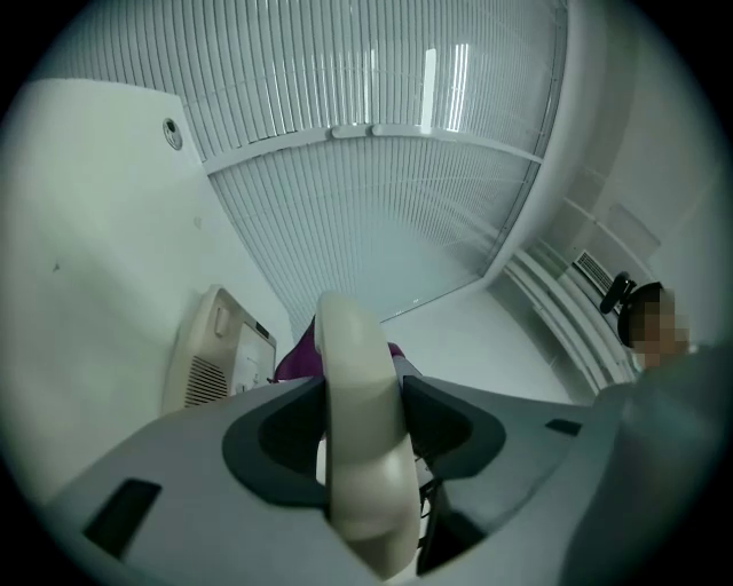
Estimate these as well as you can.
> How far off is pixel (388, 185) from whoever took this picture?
530 millimeters
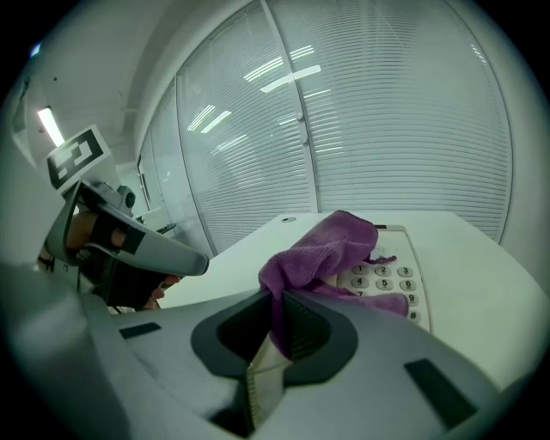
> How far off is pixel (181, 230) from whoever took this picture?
1552 millimeters
